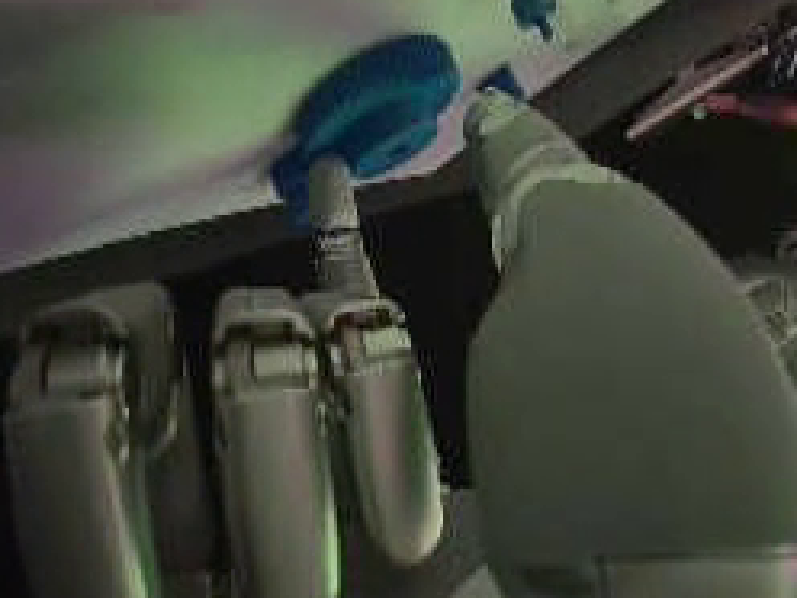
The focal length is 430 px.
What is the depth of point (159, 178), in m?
0.118
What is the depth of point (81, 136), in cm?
7.8
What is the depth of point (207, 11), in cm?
7.4
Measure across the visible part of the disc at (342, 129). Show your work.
Physical span ~ 7.8 cm
Edges: (271, 169), (459, 64)
Span in the image = sqrt((459 - 271)**2 + (169 - 64)**2) = 215 px
